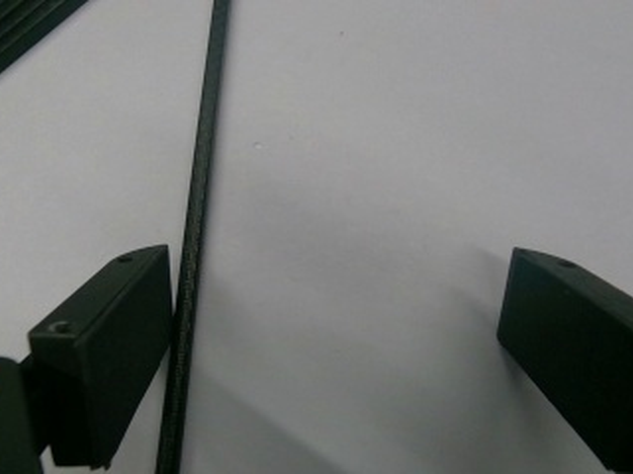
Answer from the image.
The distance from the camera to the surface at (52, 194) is 11.7 centimetres.
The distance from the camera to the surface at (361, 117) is 13.2 centimetres.
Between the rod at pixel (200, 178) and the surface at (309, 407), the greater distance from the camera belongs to the rod at pixel (200, 178).
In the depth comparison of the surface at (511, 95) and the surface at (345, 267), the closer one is the surface at (345, 267).
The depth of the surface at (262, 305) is 10.8 centimetres.
